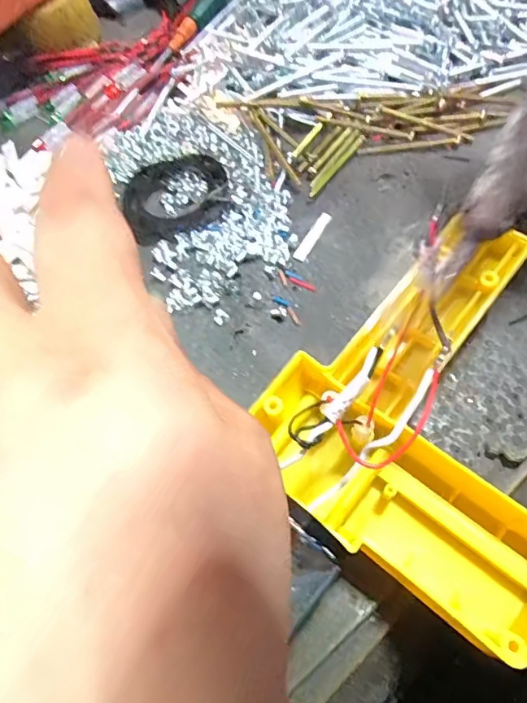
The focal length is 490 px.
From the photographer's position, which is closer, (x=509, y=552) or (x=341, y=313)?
(x=509, y=552)

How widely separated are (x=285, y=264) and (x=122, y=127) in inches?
5.68

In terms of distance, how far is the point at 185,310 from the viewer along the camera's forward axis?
0.24 metres

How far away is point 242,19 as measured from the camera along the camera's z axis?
349 millimetres

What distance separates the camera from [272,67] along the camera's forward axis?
30.5cm

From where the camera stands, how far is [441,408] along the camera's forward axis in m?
0.21

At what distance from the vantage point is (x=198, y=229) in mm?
259

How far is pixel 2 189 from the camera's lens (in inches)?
11.19

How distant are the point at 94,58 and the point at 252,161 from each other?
0.15 metres

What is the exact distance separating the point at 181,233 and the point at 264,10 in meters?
0.20

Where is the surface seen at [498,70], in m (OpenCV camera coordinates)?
(0.146, -0.174, 0.305)

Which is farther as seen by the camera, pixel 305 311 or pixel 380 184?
pixel 380 184

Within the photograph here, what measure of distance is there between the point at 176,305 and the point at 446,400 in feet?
0.43

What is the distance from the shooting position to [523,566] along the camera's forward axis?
0.17 metres

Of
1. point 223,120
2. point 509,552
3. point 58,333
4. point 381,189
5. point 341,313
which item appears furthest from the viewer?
point 223,120

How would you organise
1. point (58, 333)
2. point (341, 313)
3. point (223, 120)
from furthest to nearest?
point (223, 120) → point (341, 313) → point (58, 333)

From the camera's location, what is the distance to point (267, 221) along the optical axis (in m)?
0.26

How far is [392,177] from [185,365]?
20.6 centimetres

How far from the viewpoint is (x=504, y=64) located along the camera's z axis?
306mm

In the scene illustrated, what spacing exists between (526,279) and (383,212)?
0.249ft

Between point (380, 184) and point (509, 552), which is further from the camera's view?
point (380, 184)

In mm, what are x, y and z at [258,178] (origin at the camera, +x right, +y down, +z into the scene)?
(-3, -96, 274)

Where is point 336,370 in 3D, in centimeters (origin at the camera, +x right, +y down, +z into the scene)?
(2.8, 0.7, 18.9)
